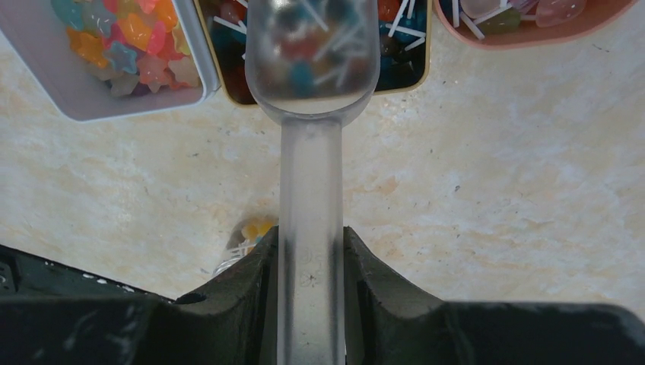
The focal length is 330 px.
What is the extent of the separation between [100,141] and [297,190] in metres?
0.241

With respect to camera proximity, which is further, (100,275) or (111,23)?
(100,275)

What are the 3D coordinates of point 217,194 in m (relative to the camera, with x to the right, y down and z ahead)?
(-0.096, 0.009, 0.302)

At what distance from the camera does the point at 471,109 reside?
0.233 m

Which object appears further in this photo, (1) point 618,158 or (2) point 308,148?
(1) point 618,158

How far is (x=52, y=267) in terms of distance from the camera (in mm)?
390

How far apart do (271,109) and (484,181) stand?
21.1 centimetres

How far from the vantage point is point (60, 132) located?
27.5 cm

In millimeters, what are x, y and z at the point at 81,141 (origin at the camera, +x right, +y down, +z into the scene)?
(-207, -37, 279)

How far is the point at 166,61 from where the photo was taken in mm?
209

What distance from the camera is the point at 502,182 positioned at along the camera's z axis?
26.7 centimetres

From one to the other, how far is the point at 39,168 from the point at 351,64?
32.8cm

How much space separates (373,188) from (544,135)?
133 millimetres

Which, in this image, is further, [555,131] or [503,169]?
[503,169]

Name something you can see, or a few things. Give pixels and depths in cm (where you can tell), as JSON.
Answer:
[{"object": "clear scoop", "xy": [310, 144]}, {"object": "white tin", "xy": [91, 106], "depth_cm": 20.6}, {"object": "candies", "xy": [129, 38], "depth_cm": 20.5}]

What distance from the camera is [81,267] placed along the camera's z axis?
1.273ft

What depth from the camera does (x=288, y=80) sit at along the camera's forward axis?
0.396 ft

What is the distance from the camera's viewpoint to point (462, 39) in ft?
0.550
